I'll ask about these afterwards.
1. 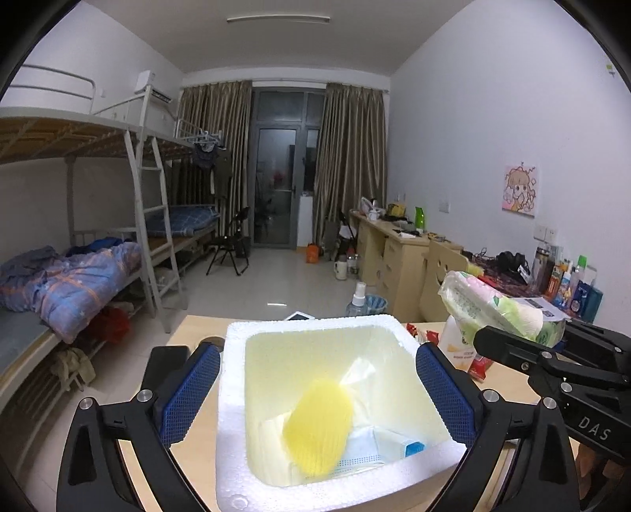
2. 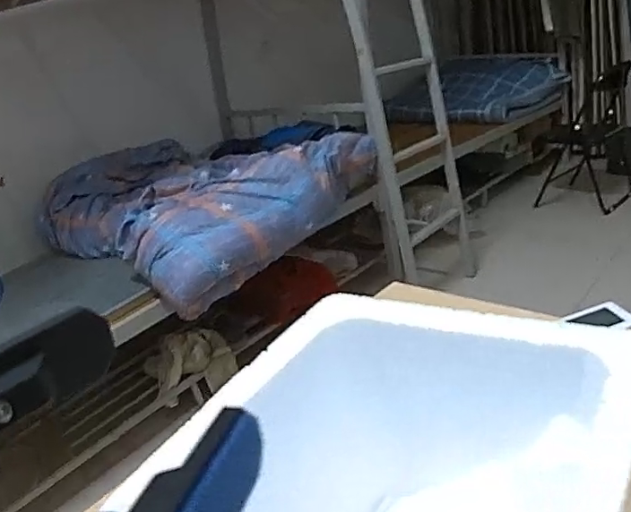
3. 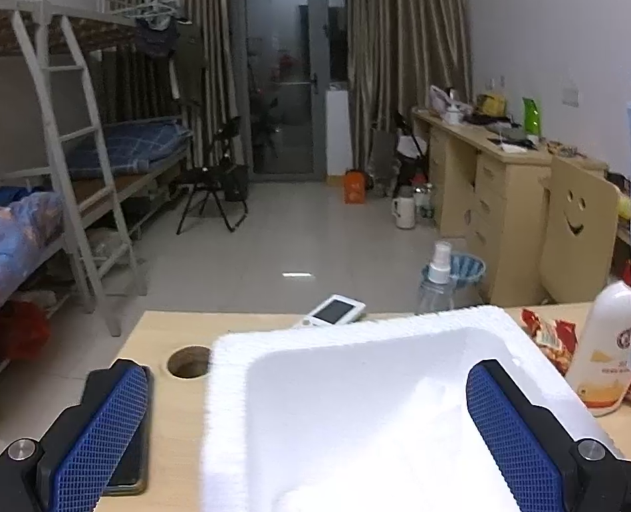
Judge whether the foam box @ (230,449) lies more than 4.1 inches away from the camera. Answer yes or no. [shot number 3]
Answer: yes
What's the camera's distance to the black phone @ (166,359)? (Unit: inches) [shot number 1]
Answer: around 13.6 inches
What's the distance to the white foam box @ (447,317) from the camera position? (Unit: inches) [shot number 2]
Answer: around 10.3 inches
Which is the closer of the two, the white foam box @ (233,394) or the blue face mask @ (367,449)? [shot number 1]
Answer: the white foam box
